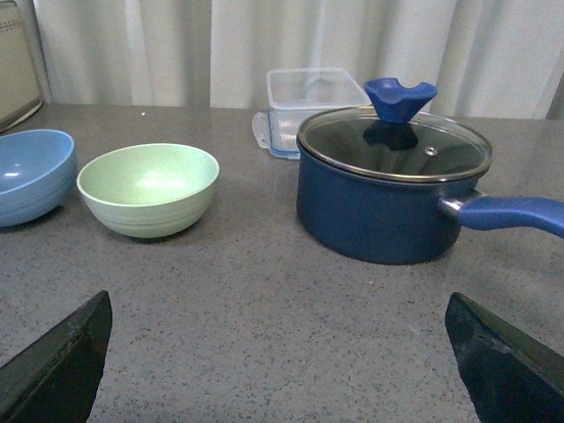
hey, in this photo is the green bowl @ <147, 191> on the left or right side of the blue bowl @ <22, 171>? right
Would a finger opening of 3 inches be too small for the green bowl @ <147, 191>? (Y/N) Y
